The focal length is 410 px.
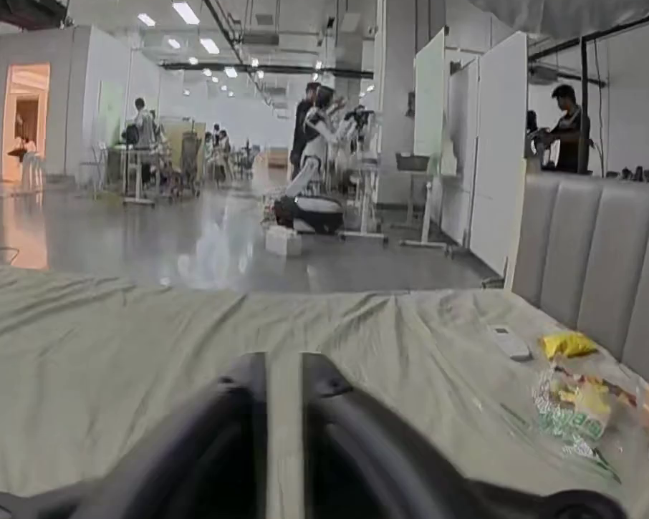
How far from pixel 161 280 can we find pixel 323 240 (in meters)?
1.79

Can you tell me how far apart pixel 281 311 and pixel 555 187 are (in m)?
0.75

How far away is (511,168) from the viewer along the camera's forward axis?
2640 millimetres

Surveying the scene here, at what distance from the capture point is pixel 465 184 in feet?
11.98

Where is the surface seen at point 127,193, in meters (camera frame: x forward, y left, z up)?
(5.550, 2.950, 0.916)

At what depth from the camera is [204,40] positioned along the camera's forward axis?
6.86 m

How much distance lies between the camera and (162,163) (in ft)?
19.03

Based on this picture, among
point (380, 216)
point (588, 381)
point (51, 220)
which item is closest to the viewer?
point (588, 381)

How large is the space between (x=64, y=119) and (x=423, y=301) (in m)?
7.28

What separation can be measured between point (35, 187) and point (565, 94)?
7.43m

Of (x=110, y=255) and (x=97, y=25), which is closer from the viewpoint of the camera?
(x=110, y=255)

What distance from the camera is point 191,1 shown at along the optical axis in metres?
6.34

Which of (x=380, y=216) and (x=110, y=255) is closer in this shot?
(x=110, y=255)

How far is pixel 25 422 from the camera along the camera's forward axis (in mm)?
430

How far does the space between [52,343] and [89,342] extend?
0.235 ft

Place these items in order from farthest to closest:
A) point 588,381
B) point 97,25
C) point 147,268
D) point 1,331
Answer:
1. point 97,25
2. point 147,268
3. point 1,331
4. point 588,381

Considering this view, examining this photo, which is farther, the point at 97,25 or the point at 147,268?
the point at 97,25

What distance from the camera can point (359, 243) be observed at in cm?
400.4

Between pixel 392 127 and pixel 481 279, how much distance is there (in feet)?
11.01

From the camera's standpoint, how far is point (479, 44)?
238.67 inches

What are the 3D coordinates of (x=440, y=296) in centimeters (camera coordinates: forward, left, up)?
(111.5, -32.4, -10.8)

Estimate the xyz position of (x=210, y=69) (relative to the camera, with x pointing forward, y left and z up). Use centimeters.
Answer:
(669.3, 209.3, 347.2)

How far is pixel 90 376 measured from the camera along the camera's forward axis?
1.896 feet
